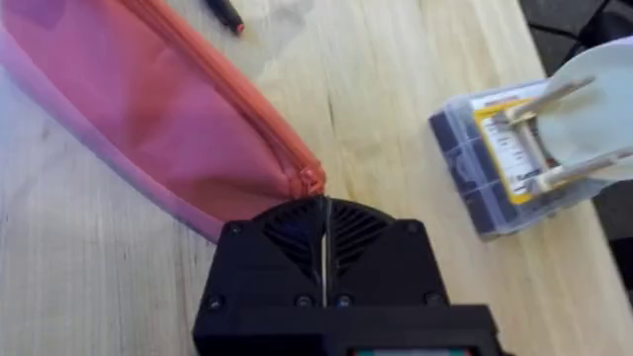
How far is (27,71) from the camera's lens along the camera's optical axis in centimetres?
22.6

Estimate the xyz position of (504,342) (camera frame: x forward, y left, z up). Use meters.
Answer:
(0.318, -0.162, -0.150)

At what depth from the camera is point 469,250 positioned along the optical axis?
13.20 inches

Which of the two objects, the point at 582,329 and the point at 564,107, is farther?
the point at 582,329

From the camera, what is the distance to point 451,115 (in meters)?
0.342

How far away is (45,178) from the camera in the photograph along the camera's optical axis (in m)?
0.230

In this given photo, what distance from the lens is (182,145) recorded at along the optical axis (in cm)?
22.7

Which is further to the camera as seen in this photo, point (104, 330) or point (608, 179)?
point (608, 179)

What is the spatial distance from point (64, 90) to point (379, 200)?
241mm

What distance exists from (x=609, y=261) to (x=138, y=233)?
47.6cm

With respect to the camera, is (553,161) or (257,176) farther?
(553,161)

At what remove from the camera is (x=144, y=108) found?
22.1 cm

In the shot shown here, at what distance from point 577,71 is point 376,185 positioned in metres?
0.203

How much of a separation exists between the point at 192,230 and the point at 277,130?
96 mm

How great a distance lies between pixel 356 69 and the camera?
354 mm

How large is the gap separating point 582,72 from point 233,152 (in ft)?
1.005

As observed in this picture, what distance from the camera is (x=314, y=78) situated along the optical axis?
332 millimetres

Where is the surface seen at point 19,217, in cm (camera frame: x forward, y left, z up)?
(21.9, 18.2, -2.7)

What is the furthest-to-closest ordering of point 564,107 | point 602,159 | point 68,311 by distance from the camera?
point 564,107
point 602,159
point 68,311

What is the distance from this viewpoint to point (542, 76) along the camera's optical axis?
0.467 meters

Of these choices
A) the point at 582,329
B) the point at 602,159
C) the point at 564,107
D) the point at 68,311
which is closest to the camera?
the point at 68,311

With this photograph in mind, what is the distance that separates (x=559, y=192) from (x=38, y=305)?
1.388 feet

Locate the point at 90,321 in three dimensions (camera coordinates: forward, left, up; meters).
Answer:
(0.215, 0.137, -0.089)
